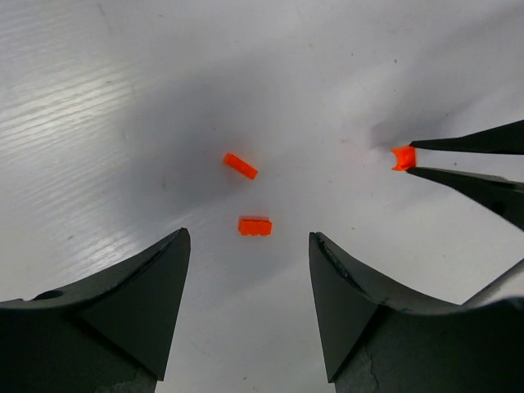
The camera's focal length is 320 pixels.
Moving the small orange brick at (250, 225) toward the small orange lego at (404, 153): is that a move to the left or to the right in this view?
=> right
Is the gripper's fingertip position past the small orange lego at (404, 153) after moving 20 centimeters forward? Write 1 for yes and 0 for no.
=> 1
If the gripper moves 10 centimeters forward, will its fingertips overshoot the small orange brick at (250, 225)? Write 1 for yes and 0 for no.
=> 1
